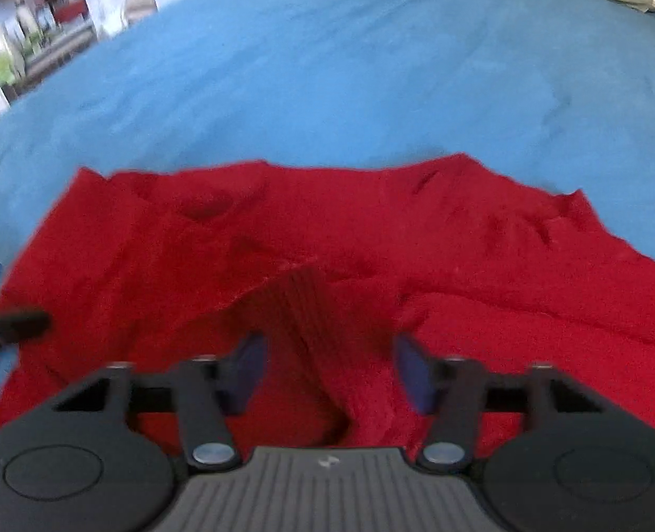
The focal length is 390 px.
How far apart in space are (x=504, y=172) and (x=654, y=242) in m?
0.13

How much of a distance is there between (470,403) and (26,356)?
8.85 inches

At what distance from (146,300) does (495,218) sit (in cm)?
20.5

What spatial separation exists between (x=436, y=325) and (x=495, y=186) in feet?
0.39

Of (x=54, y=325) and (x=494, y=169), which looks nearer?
(x=54, y=325)

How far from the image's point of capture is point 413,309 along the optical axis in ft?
0.57

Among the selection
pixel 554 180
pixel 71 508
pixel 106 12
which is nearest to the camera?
pixel 71 508

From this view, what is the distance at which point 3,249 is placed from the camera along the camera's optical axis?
0.27m

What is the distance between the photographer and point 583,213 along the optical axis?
214mm

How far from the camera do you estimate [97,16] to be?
33.57 inches

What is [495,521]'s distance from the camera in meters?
0.04

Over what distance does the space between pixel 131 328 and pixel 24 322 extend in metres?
0.07

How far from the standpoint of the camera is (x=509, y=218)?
218 millimetres

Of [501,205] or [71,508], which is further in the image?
[501,205]

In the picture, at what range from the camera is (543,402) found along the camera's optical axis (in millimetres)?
71

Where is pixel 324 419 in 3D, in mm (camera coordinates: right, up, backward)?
(-1, -62, -149)

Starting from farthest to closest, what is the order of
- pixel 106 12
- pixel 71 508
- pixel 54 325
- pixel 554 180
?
pixel 106 12 → pixel 554 180 → pixel 54 325 → pixel 71 508

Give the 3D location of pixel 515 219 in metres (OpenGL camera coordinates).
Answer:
(0.114, 0.028, -0.217)

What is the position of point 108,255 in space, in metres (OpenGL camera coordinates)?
(-0.130, 0.006, -0.207)

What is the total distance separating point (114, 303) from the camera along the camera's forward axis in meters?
0.19

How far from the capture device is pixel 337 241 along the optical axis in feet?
0.73

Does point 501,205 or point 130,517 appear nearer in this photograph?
point 130,517
